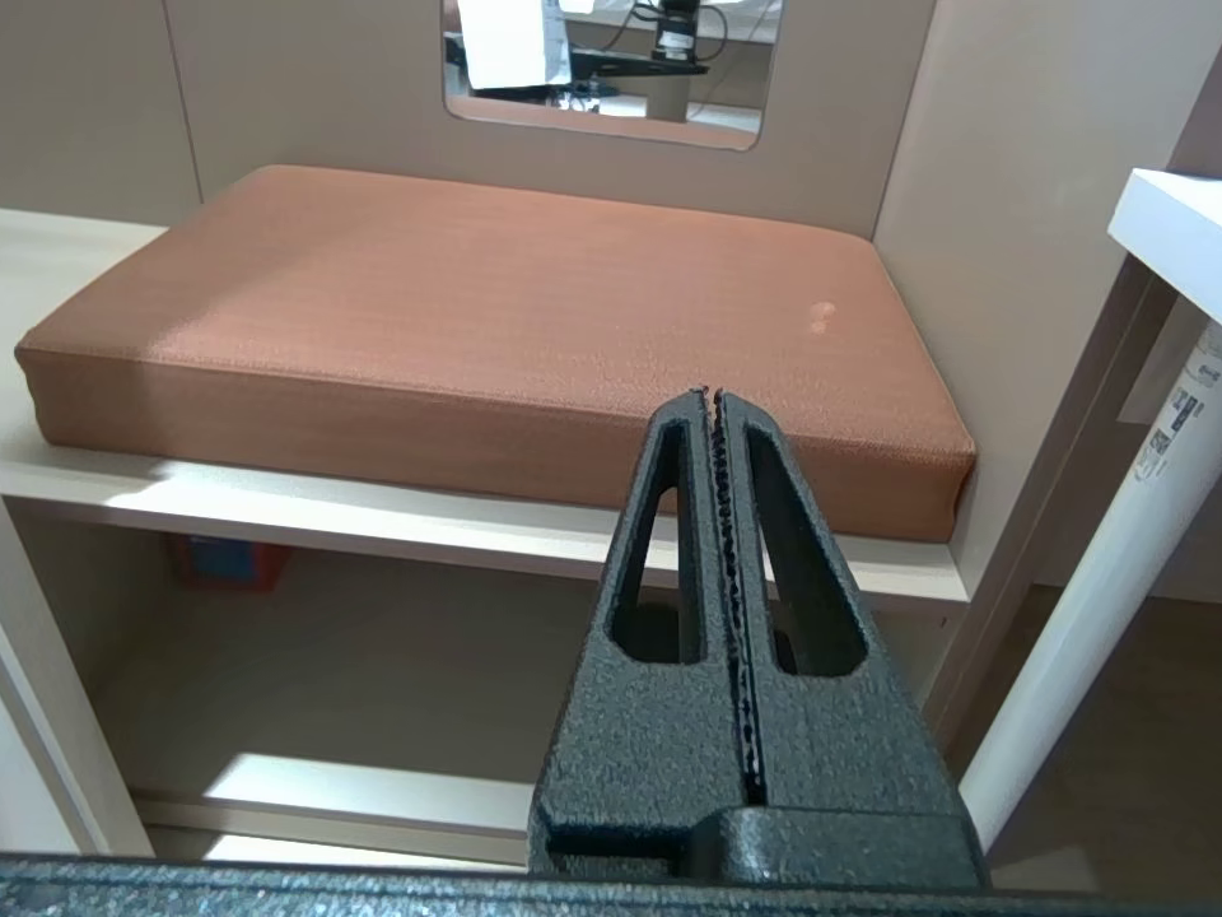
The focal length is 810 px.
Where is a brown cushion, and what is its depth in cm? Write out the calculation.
Pixel: (397, 329)
Edge pixels: (78, 293), (946, 393)
Span in the image = sqrt((946 - 78)^2 + (393 - 293)^2) = 874 px
Actual span ≈ 64.7 cm
Distance = focal length * actual span / span in the image = 810 * 64.7 / 874 = 60.0 cm
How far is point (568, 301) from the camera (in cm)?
66.4
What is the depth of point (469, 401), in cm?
55.1
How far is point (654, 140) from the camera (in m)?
0.860
